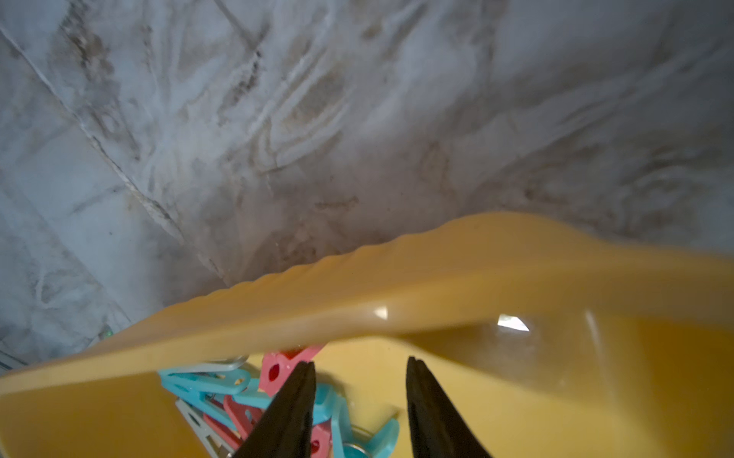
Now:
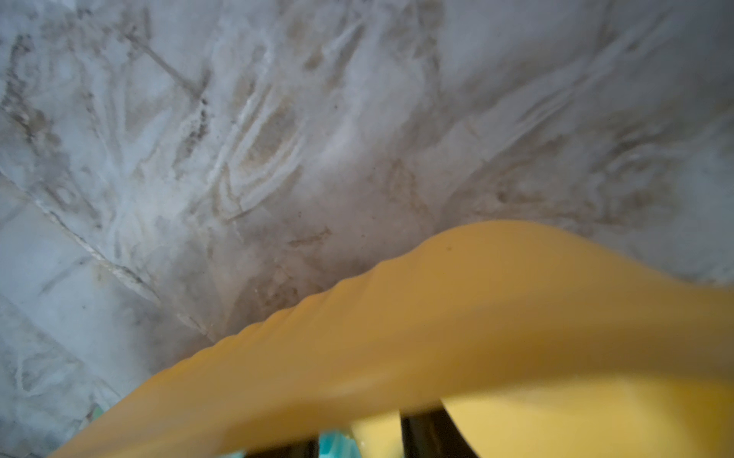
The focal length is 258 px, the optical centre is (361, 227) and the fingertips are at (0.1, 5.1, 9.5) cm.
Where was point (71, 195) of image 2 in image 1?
[115, 124]
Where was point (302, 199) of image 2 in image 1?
[337, 164]
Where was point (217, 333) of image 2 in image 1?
[232, 278]
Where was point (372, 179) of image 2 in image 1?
[407, 156]
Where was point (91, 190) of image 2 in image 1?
[135, 122]
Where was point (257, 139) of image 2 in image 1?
[303, 98]
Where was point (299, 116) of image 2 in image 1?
[348, 84]
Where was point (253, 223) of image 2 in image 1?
[285, 180]
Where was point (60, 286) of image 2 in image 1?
[91, 209]
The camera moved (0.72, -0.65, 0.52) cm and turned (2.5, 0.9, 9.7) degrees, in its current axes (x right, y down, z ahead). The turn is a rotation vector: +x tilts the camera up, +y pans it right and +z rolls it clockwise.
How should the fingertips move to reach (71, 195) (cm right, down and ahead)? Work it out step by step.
Same point in image 1: (115, 124)
Lens distortion: small
With the camera's turn undone = (115, 124) rotated by (-2.5, -0.9, -9.7) degrees = (97, 178)
Disparity in x = 97 - 71 = 26 px
Pixels from centre = 97 - 361 = -264 px
Depth = (focal length * move right - pixels from centre * move ahead) / disparity = (258 * 0.72 - (-264) * 0.52) / 26 = (185.76 - (-137.28)) / 26 = 323.04 / 26 = 12.4 cm
Right of the camera: about -14.0 cm
Down from the camera: about -1.4 cm
From the fingertips = (right, down, depth) - fingertips = (-14.0, -1.4, 12.4) - (0.1, 5.1, 9.5) = (-14.1, -6.5, 2.9) cm
Between the fingers? no
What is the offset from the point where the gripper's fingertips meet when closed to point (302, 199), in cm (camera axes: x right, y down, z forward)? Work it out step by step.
Same point in image 1: (337, 164)
Lens distortion: small
With the camera's turn undone = (337, 164) rotated by (-2.5, -0.9, -9.7) degrees = (324, 181)
Disparity in x = 324 - 302 = 22 px
Pixels from centre = 324 - 361 = -37 px
Depth = (focal length * move right - pixels from centre * move ahead) / disparity = (258 * 0.72 - (-37) * 0.52) / 22 = (185.76 - (-19.24)) / 22 = 205 / 22 = 9.3 cm
Right of the camera = (x - centre x) * depth / focal length = (302 - 361) * 9.3 / 258 = -2.1 cm
Down from the camera = (y - centre y) * depth / focal length = (199 - 227) * 9.3 / 258 = -1.0 cm
From the fingertips = (right, down, depth) - fingertips = (-2.1, -1.0, 9.3) - (0.1, 5.1, 9.5) = (-2.2, -6.1, -0.2) cm
Between the fingers? no
